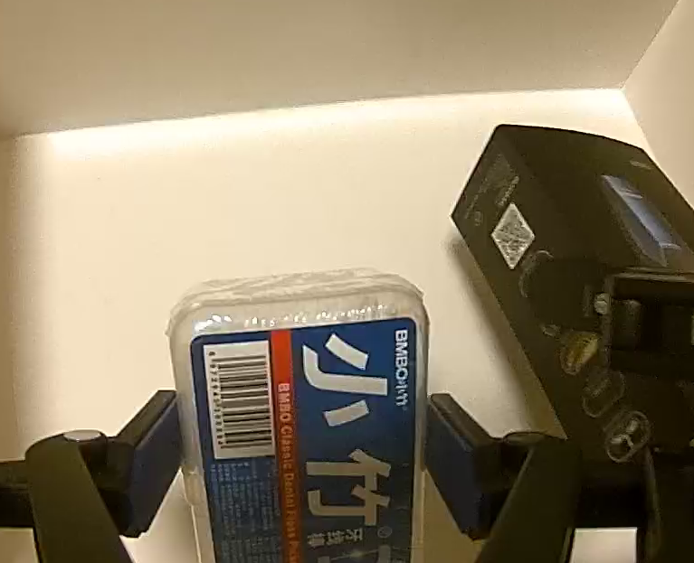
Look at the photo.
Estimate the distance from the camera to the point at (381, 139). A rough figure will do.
roughly 308 mm
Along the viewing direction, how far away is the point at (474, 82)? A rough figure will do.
roughly 316 mm
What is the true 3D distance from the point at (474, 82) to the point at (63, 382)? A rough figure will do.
roughly 232 mm
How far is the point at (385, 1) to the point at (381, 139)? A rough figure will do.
roughly 70 mm
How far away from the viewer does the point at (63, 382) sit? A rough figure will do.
roughly 239 mm
